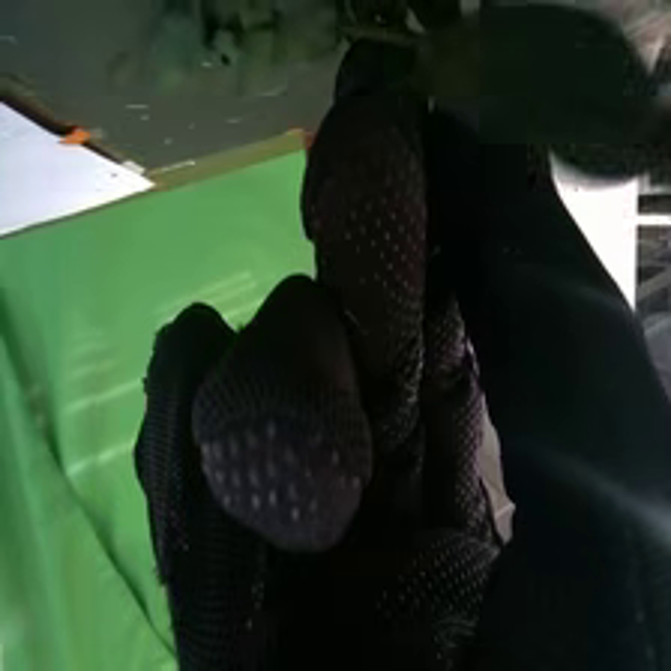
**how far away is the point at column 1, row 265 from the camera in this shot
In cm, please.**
102.1 centimeters

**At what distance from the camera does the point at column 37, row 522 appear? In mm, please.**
1112 millimeters

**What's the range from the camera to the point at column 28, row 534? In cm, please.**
110.7 centimeters

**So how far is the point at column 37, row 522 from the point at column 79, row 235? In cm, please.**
55.7 centimeters

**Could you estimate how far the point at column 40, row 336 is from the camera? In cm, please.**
107.3 centimeters

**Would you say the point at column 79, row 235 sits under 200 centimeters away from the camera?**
yep

